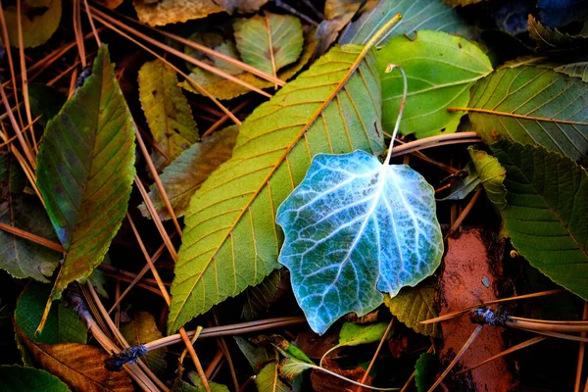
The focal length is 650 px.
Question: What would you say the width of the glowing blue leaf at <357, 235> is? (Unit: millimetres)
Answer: The glowing blue leaf at <357, 235>: about 55 mm.

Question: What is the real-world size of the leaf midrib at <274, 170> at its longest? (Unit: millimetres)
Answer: Roughly 116 mm at its longest.

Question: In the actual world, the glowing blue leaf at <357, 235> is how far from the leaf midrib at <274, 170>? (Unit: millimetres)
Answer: About 35 mm apart.

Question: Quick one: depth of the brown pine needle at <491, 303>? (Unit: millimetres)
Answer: Maybe 201 mm.

